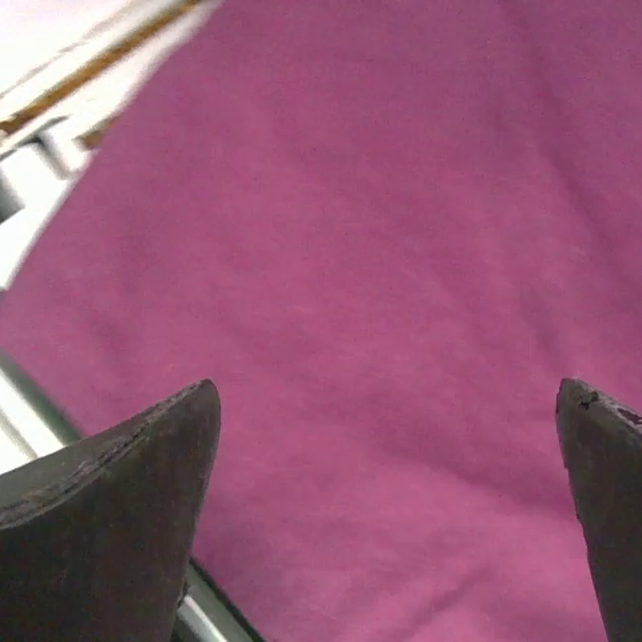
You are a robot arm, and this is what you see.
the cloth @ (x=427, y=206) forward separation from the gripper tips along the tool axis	14.6 cm
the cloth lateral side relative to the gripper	Right
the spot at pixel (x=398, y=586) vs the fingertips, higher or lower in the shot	Lower
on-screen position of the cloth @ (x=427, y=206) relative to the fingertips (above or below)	Above
